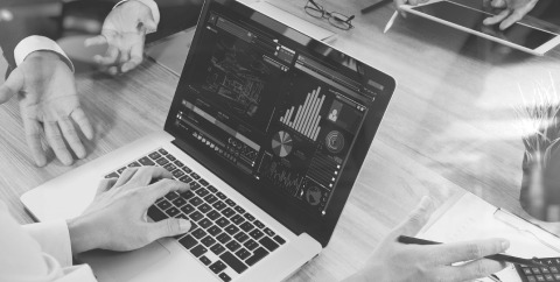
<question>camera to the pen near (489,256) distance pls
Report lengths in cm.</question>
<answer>66.5 centimetres</answer>
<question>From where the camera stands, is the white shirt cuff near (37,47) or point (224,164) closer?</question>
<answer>Point (224,164)</answer>
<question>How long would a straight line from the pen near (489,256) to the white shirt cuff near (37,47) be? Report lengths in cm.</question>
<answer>68.3 centimetres</answer>
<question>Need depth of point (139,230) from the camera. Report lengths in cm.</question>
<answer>72.0 centimetres</answer>
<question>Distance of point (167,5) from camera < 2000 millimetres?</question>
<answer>Yep</answer>
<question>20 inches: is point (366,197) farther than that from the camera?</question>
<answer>Yep</answer>
